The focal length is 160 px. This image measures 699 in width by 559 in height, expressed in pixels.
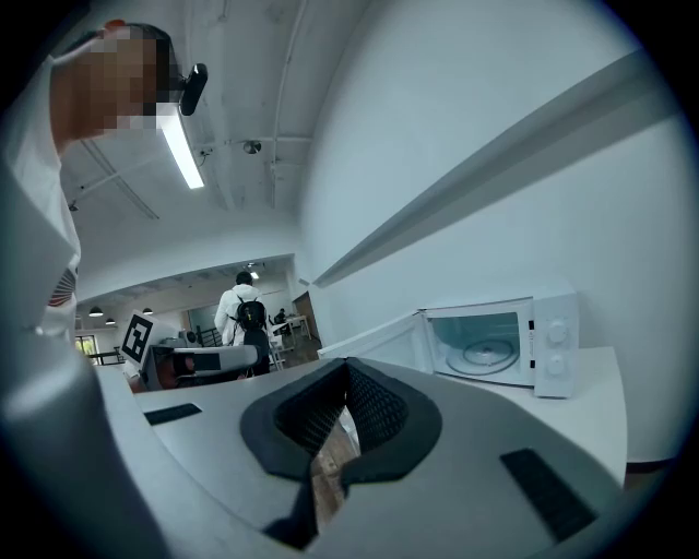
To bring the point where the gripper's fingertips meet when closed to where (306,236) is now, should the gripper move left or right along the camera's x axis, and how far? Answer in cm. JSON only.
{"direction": "left", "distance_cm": 75.7}

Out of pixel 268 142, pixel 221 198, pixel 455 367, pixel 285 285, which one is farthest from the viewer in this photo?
pixel 285 285

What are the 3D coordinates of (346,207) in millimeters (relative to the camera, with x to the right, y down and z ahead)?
(-27, -599, 1333)

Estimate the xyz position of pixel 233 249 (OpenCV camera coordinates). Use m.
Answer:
(-2.228, -0.556, 2.743)

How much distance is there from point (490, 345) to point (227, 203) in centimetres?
396.8

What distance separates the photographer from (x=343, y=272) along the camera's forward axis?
203.4 cm

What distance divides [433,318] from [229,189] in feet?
11.157

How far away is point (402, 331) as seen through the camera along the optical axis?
486 mm

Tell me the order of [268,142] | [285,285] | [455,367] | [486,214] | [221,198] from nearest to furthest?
[455,367] < [486,214] < [268,142] < [221,198] < [285,285]

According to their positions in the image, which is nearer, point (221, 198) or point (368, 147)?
point (368, 147)

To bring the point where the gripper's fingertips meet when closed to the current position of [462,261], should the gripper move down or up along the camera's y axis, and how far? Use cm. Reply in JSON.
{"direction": "up", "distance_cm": 13.7}

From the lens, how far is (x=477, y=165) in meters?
0.485

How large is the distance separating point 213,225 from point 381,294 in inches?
133.82

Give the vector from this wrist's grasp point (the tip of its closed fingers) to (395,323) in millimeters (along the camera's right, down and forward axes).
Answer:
(145, 83, 371)

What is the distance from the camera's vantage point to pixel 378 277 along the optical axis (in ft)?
4.618

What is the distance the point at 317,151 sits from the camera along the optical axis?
1.674 metres

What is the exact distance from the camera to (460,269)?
739mm

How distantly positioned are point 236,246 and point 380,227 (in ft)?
9.721

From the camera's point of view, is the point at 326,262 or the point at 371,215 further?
the point at 326,262

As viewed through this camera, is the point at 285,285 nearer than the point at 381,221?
No

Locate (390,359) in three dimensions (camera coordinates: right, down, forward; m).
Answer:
(0.123, 0.246, 0.462)

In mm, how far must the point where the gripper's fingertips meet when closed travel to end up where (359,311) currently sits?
1781

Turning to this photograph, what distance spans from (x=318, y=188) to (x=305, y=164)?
2.559ft

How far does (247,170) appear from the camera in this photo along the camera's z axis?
6.918 feet

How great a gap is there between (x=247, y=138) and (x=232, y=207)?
175.8 centimetres

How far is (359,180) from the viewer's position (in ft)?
3.550

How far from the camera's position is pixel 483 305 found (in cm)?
35.7
